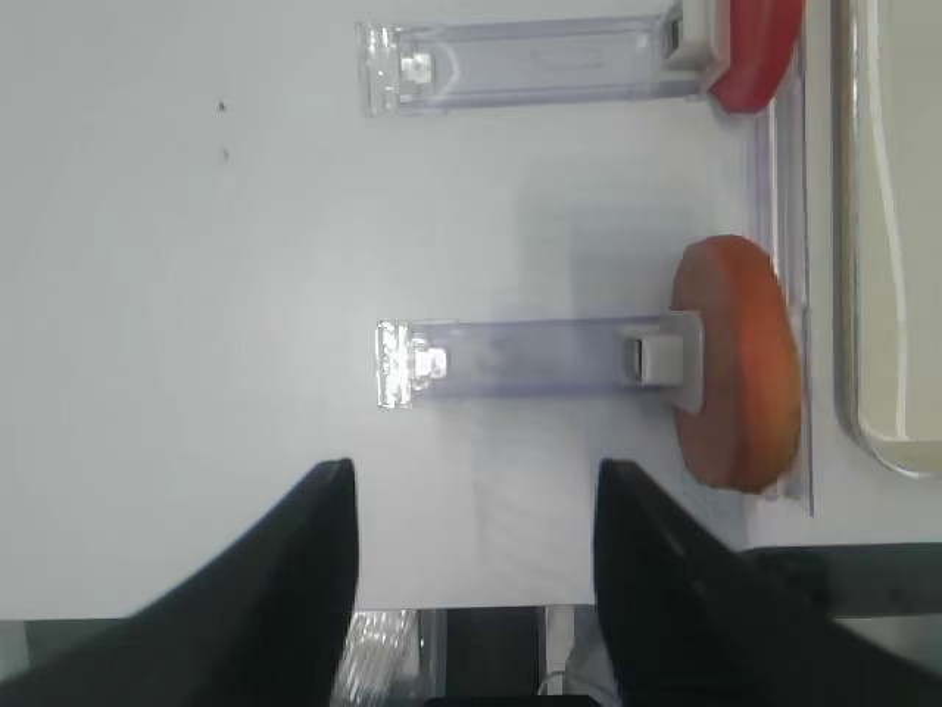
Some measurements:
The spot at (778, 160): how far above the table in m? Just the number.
0.000
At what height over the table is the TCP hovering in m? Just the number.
0.198
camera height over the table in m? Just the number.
0.318
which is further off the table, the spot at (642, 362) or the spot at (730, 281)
spot at (730, 281)
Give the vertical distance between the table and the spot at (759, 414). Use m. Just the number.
0.095
